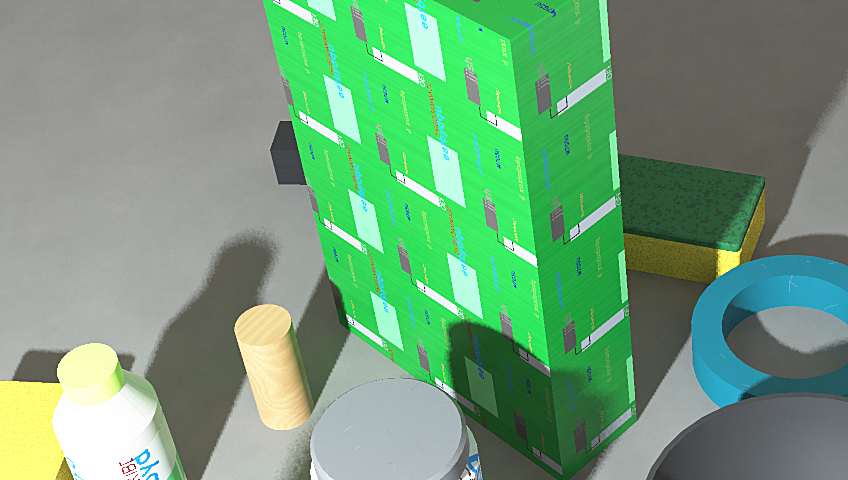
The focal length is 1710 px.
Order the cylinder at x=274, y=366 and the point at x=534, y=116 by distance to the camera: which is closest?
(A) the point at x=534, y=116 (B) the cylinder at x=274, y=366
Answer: A
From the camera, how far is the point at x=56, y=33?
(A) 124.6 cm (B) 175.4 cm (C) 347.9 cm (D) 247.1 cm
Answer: A
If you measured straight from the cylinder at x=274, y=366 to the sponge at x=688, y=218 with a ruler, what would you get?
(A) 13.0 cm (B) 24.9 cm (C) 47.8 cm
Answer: B
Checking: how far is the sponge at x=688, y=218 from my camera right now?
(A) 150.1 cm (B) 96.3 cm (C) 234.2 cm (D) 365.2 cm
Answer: B
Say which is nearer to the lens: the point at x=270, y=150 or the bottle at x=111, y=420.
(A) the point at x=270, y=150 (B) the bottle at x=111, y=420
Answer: B
